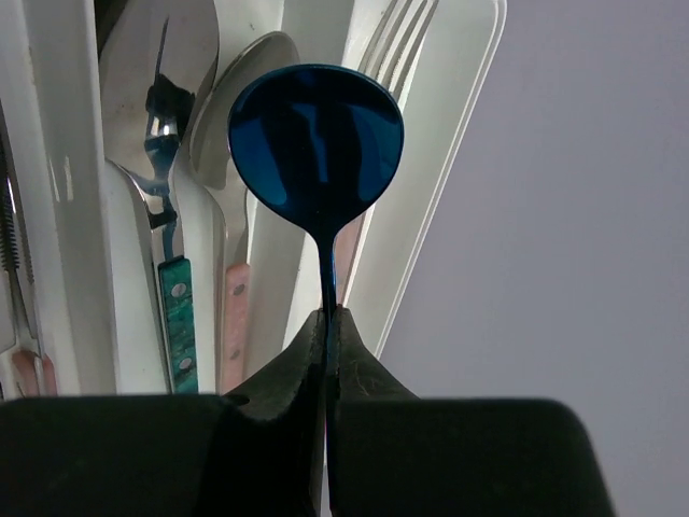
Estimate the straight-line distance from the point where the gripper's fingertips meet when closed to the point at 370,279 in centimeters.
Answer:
14.4

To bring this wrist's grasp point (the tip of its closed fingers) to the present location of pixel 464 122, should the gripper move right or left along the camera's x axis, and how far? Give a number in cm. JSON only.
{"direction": "right", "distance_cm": 6.8}

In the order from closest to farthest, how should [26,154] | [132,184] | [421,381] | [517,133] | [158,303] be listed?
[26,154] → [132,184] → [158,303] → [517,133] → [421,381]

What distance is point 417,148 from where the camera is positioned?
24.4 cm

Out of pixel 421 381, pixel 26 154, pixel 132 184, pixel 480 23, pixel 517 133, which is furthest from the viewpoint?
pixel 421 381

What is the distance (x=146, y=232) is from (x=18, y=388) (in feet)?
0.221

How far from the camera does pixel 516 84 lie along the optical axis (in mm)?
269

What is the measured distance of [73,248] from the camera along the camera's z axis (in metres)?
0.129

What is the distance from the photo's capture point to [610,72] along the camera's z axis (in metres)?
0.236

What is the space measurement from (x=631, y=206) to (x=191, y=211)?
247 mm

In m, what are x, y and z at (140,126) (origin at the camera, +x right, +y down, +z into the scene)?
(-0.059, -0.039, 0.121)

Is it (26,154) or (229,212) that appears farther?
(229,212)

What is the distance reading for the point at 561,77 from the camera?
251 millimetres

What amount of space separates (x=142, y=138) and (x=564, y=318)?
291 mm

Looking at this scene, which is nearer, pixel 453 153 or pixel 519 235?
pixel 453 153

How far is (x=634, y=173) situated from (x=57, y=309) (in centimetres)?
29.1

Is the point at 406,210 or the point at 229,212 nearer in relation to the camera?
the point at 229,212

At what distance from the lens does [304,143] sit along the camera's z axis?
115 millimetres

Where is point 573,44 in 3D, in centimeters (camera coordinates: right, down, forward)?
(13.0, -12.5, 24.2)

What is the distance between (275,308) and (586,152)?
20.8 cm

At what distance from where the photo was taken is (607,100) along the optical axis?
0.241 m

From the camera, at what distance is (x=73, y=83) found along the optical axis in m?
0.101

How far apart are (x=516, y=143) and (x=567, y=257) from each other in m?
0.085

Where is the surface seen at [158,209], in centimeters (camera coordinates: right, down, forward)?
(-6.4, -1.8, 14.4)

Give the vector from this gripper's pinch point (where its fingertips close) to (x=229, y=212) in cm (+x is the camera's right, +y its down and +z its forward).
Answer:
(-4.2, -3.9, 2.2)

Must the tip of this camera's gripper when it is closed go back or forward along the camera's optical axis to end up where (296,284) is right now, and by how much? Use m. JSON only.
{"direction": "forward", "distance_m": 0.050}

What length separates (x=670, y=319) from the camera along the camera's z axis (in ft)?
0.852
